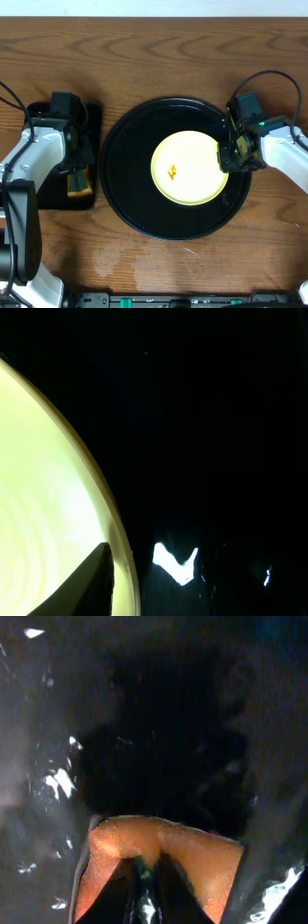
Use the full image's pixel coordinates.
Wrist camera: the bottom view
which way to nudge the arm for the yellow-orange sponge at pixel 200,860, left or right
right
